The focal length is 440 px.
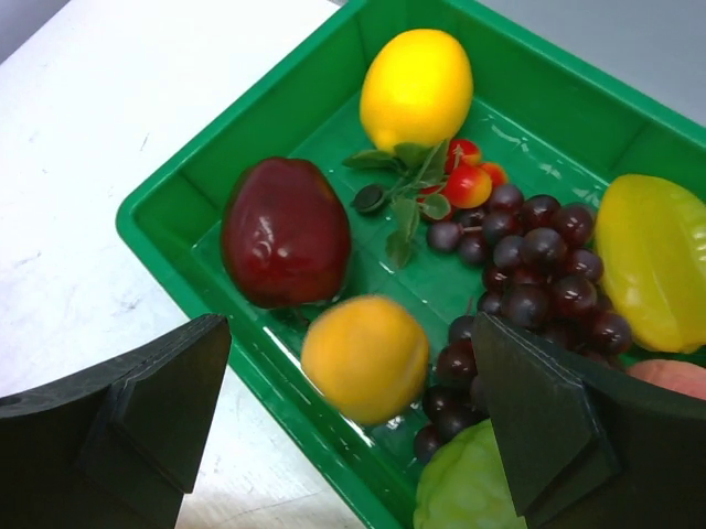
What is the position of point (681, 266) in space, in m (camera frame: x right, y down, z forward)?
(0.156, 0.001, 0.203)

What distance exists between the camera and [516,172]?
28.0cm

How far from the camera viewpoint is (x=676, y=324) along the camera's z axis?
0.200 meters

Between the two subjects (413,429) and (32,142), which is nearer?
(413,429)

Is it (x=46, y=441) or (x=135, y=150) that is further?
(x=135, y=150)

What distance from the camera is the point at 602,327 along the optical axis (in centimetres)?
18.8

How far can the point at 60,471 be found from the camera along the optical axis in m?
0.064

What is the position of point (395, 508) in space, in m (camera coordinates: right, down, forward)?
(0.020, 0.108, 0.189)

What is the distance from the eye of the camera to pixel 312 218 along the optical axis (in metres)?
0.221

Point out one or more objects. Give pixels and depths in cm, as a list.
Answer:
- tray (166, 209): 26.5 cm
- yellow lemon (417, 89): 24.4 cm
- small red cherry sprig (468, 181): 24.4 cm
- yellow fruit (653, 263): 20.6 cm
- dark red apple (285, 231): 21.8 cm
- blurred orange fruit (365, 359): 19.8 cm

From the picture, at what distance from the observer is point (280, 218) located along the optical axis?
0.219 meters

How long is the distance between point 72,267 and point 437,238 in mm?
262

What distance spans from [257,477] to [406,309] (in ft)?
0.428

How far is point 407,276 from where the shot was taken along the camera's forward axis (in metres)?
0.270

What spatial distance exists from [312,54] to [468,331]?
19.4cm

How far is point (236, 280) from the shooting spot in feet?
0.748

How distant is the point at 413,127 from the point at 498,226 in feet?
0.245
